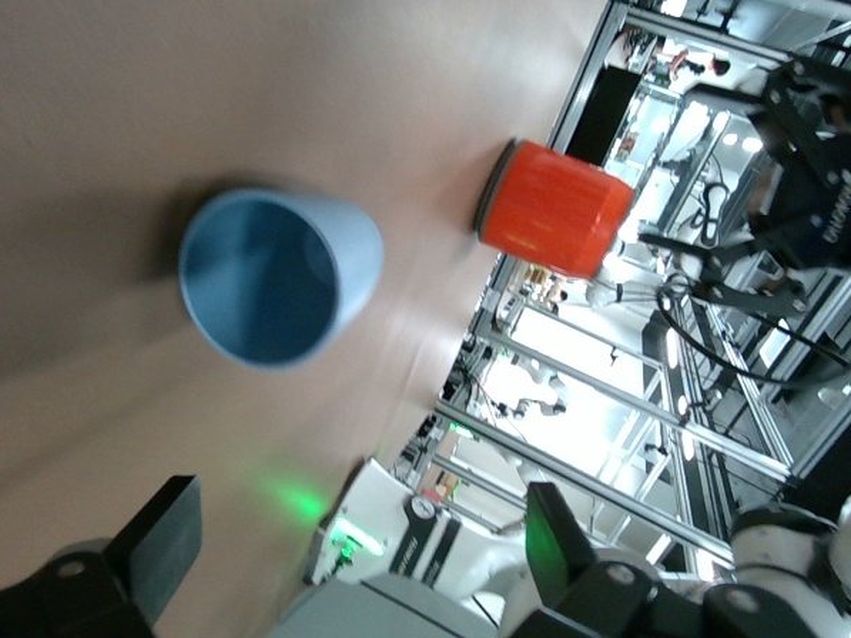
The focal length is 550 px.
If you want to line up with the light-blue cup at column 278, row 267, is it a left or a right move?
left

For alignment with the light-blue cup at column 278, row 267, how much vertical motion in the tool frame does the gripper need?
6.9 centimetres up

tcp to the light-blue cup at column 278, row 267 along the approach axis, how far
roughly 14.3 centimetres

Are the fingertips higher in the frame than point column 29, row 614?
yes

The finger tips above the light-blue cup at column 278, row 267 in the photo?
no

